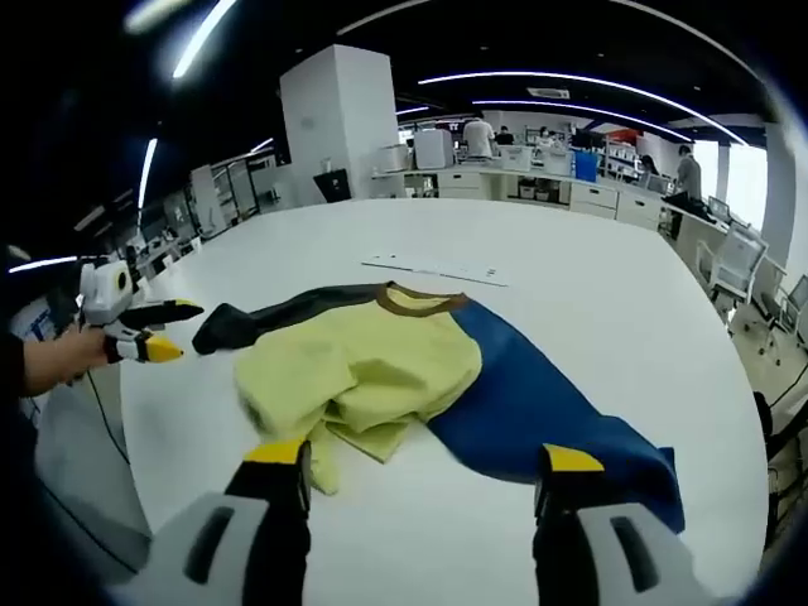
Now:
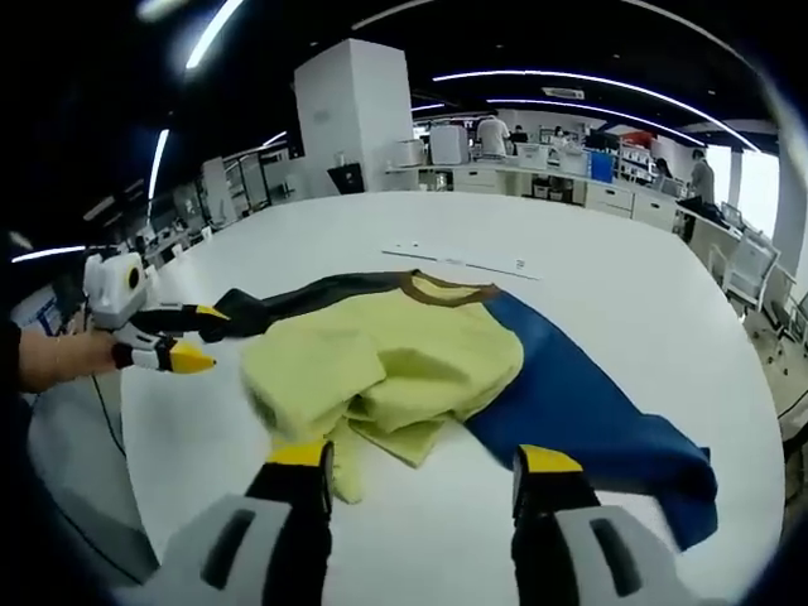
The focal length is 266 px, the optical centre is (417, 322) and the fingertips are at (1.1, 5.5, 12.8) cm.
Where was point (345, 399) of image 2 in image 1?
[321, 404]
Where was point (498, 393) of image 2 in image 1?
[456, 397]
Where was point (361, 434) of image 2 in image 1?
[337, 435]
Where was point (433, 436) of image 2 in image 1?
[399, 436]
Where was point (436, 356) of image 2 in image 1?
[400, 365]
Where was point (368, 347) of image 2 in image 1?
[341, 358]
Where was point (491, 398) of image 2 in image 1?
[451, 401]
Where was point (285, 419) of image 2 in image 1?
[270, 422]
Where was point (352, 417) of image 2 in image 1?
[329, 419]
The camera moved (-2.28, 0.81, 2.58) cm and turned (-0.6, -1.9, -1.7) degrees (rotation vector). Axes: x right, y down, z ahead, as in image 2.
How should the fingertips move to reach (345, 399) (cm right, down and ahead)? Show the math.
Same point in image 1: (321, 404)
Lens distortion: too large to triangulate
Depth by eye ≈ 16.6 cm
Right of the camera ≈ -4.8 cm
Down from the camera ≈ 5.1 cm
From the fingertips = (right, down, depth) - fingertips = (-4.8, 5.1, 16.6) - (1.1, 5.5, 12.8) = (-5.9, -0.4, 3.8) cm
Would closing now pinch that exact spot? no
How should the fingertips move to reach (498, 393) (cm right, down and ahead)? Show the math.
Same point in image 1: (456, 397)
Lens distortion: too large to triangulate
Depth by eye ≈ 19.6 cm
Right of the camera ≈ 6.2 cm
Down from the camera ≈ 5.5 cm
From the fingertips = (right, down, depth) - fingertips = (6.2, 5.5, 19.6) - (1.1, 5.5, 12.8) = (5.1, 0.0, 6.8) cm
Would closing now pinch that exact spot? no
